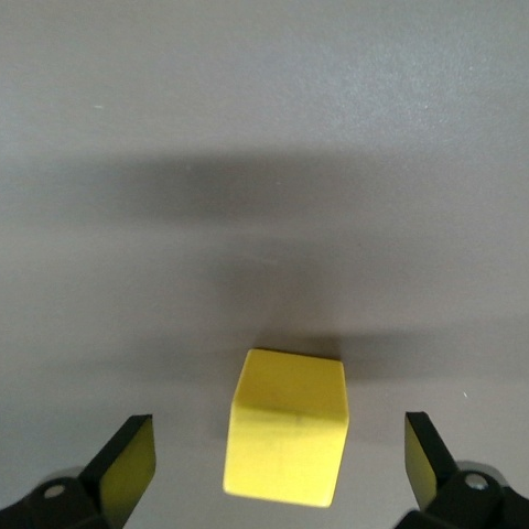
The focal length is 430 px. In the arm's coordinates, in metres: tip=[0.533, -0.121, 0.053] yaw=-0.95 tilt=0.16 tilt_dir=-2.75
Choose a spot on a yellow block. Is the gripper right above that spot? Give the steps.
Yellow block: pixel (289, 419)
Going straight down, the gripper lands at: (284, 386)
Offset right in the image: about 0.002 m
Offset up in the image: about -0.008 m
Image right, in the arm's axes = (cos(yaw), sin(yaw)) = (cos(-0.95), sin(-0.95)) = (0.582, -0.813)
Image up, in the arm's axes = (-sin(yaw), cos(yaw)) = (0.813, 0.582)
Move = offset right * image right + offset up * image up = 0.002 * (0.582, -0.813) + (-0.008) * (0.813, 0.582) = (-0.005, -0.006) m
Goal = tip + move = (0.533, -0.121) + (-0.005, -0.006) = (0.528, -0.127) m
Distance to move = sqrt((-0.005)^2 + (-0.006)^2) = 0.008 m
Lined up (within 0.02 m)? 0.008 < 0.02, so yes
